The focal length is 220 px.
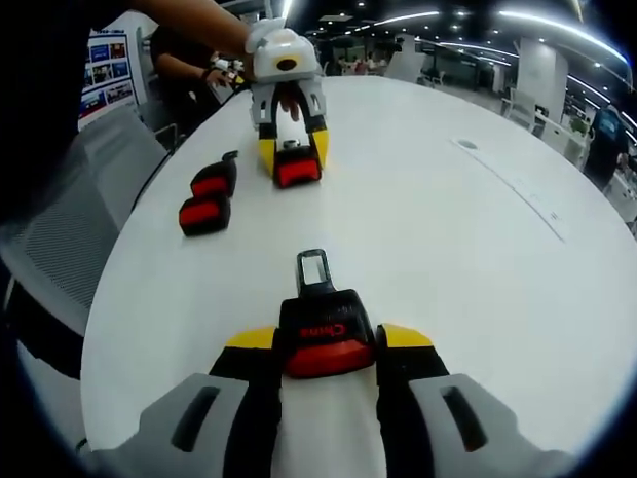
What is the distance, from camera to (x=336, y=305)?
0.378 feet

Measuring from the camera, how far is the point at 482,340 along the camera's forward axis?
106 mm

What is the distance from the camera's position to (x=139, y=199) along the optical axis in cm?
28.8

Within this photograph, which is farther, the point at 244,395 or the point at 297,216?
the point at 297,216

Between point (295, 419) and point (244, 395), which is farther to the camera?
point (295, 419)

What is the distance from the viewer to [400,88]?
2.146 feet

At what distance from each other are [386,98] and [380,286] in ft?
2.03

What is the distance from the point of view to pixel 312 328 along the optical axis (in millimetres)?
104

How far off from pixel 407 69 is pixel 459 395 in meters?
1.58

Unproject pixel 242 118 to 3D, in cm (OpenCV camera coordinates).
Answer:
(-21.7, -34.2, 52.4)

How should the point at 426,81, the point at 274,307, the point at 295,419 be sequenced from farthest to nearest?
the point at 426,81 > the point at 274,307 > the point at 295,419

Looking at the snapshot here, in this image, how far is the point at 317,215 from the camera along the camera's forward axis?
0.21 meters

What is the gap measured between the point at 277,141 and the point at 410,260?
29.9cm

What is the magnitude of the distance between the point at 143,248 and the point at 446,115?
2.136ft

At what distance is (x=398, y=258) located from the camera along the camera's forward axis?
0.17m

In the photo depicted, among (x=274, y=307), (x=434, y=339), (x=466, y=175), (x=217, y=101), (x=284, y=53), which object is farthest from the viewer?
(x=217, y=101)

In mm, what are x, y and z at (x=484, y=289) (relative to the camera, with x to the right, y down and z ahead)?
(134, 41, 134)

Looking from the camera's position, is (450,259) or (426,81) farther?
(426,81)

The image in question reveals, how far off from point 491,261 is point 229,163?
312 millimetres

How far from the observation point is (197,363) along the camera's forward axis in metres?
0.11

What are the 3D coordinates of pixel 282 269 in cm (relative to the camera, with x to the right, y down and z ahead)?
(-2.8, 2.4, 16.7)

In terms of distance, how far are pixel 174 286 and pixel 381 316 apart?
172 mm

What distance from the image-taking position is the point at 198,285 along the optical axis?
16.0cm
